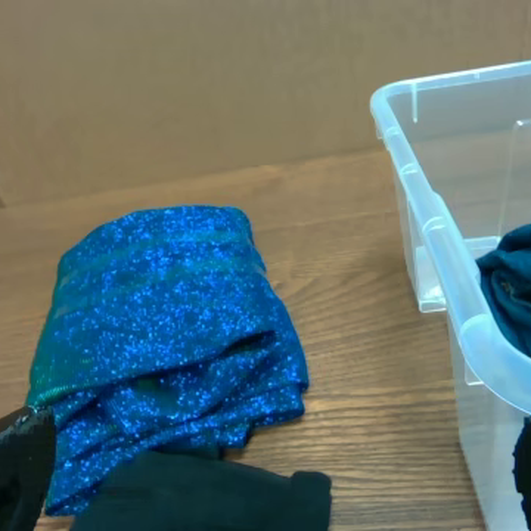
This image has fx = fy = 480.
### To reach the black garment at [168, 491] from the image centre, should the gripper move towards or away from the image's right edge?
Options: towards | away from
away from

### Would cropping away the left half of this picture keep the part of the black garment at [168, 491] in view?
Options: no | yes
no

